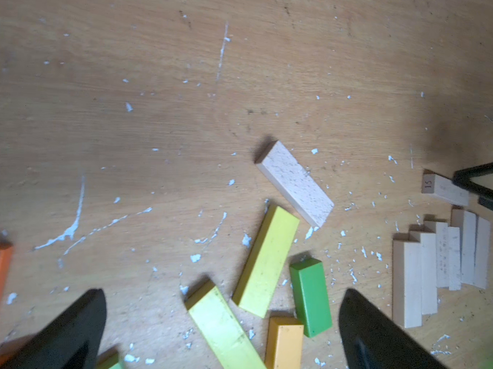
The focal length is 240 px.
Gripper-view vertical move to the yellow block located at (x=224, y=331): Down.
